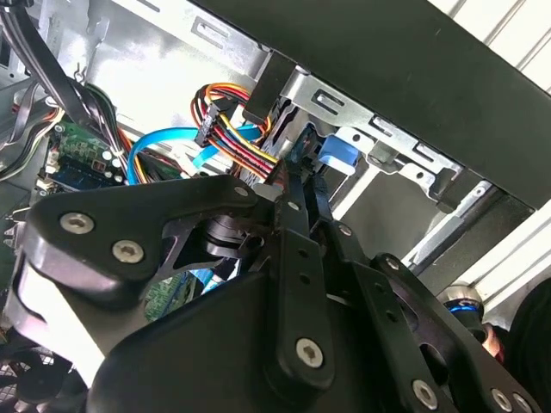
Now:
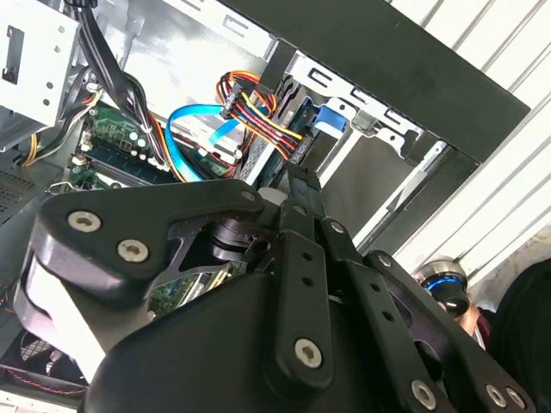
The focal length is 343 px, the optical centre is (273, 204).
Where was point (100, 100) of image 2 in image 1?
[66, 115]
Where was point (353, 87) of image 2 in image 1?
[373, 114]
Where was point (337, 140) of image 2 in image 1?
[346, 176]
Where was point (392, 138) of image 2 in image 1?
[419, 175]
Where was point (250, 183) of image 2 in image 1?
hidden
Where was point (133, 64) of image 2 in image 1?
[105, 73]
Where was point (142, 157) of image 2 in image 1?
[118, 178]
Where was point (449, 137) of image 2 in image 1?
[497, 179]
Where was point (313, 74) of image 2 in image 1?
[319, 97]
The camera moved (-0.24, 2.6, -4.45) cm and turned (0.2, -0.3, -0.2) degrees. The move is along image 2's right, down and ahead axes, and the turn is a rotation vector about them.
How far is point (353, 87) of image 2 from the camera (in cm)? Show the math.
Match in image 1: (373, 114)
Lens distortion: small
With the camera's turn undone = (373, 114) rotated by (-0.2, 0.3, 0.2) degrees = (375, 115)
Disparity in y = 115 - 87 = 28 px
Pixels from centre = 115 - 204 = -89 px
Depth = (focal length * move down - pixels from centre * move ahead) / disparity = (343 * 2.6 - (-89) * (-4.45)) / 28 = (891.8 - 396.05) / 28 = 495.75 / 28 = 17.7 cm
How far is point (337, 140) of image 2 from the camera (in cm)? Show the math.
Match in image 1: (346, 176)
Lens distortion: small
With the camera's turn undone = (346, 176) rotated by (-0.2, 0.3, 0.2) degrees = (348, 177)
Disparity in y = 177 - 140 = 37 px
Pixels from centre = 177 - 204 = -27 px
Depth = (focal length * move down - pixels from centre * move ahead) / disparity = (343 * 2.6 - (-27) * (-4.45)) / 37 = (891.8 - 120.15) / 37 = 771.65 / 37 = 20.9 cm
